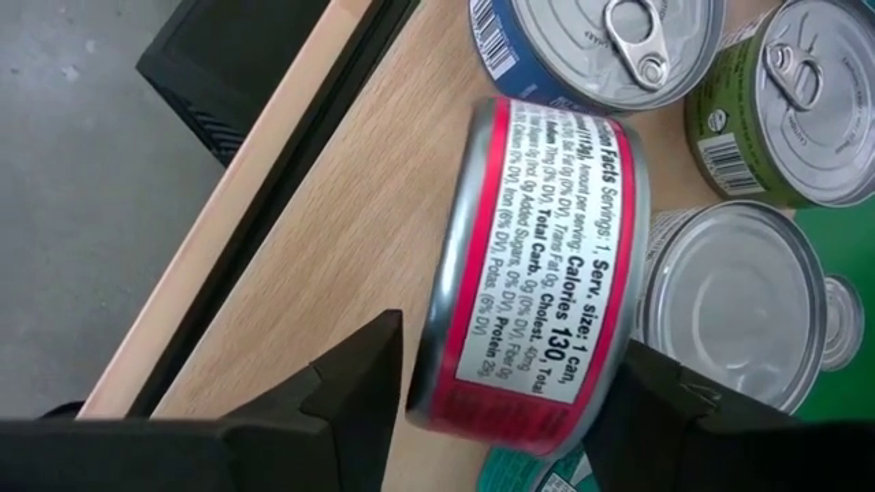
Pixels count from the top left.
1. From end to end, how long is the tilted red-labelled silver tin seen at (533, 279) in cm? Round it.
7
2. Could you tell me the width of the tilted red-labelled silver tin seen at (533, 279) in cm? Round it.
3
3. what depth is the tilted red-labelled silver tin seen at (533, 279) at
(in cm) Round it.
7
